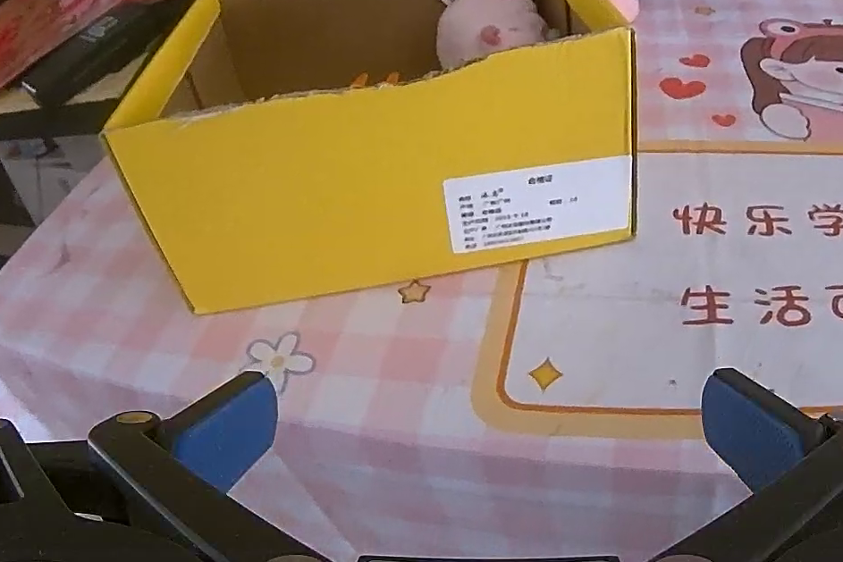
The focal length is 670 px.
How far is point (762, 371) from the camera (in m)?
0.265
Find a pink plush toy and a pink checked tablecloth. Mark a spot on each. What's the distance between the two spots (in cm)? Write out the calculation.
Pink plush toy: pixel (490, 24), depth ≈ 39.6 cm
Pink checked tablecloth: pixel (400, 404), depth ≈ 27.7 cm
Offset across the image ≈ 20.1 cm
Depth offset = 39.6 − 27.7 = 11.9 cm
Total distance = √(offset across the image² + depth offset²) = √(20.1² + 11.9²) = 23.4 cm
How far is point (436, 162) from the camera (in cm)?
29.4
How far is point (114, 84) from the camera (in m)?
0.596
